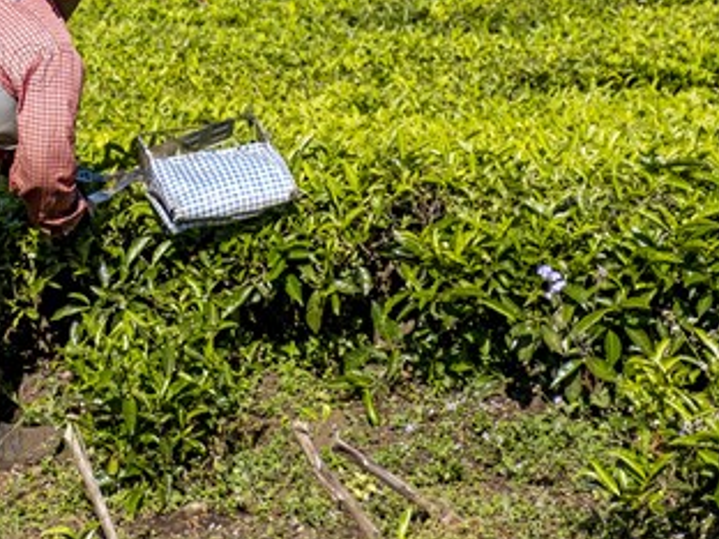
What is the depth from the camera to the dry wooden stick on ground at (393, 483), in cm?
493.8
